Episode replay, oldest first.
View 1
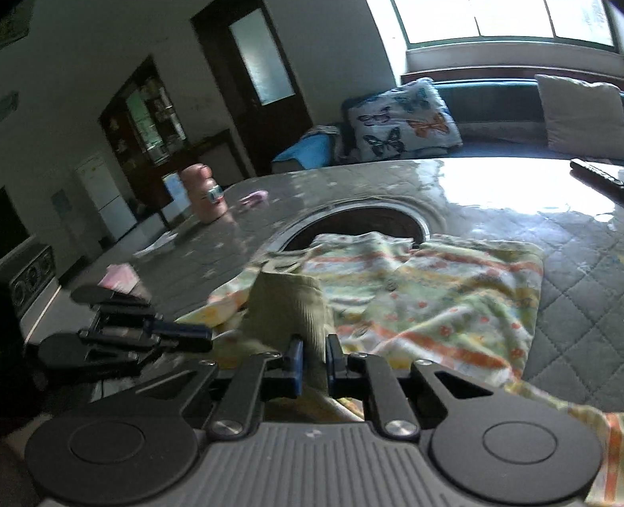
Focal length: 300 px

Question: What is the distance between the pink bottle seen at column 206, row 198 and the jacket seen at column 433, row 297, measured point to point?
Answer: Roughly 0.602 m

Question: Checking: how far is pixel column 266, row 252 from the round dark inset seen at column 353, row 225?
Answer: Roughly 0.152 m

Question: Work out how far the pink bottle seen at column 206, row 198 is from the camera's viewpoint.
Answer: Roughly 0.704 m

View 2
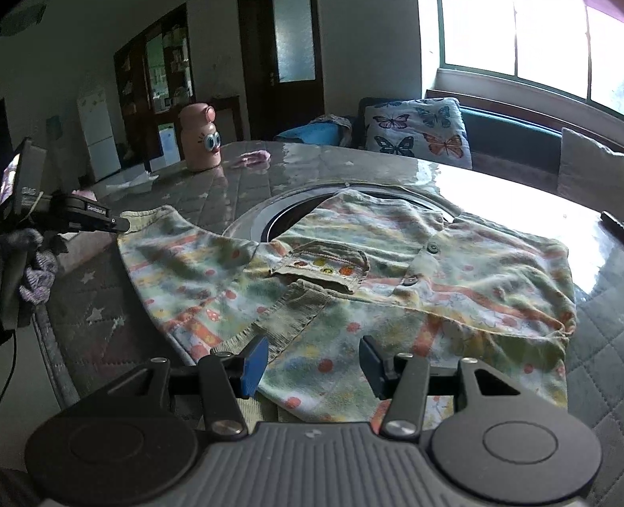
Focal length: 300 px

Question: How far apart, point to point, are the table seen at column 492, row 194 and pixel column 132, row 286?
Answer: Roughly 0.545 m

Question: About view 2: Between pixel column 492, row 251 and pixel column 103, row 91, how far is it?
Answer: Roughly 4.956 m

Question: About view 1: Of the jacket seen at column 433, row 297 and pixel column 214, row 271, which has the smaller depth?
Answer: The jacket seen at column 433, row 297

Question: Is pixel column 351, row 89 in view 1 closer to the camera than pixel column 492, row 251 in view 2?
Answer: Nope

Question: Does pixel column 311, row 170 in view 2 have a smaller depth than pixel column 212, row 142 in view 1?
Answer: Yep

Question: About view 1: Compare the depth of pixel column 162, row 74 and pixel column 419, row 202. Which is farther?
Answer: Pixel column 162, row 74

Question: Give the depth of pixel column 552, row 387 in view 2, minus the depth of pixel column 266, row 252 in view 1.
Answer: -0.363 m

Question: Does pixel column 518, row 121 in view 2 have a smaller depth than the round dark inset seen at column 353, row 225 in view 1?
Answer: Nope

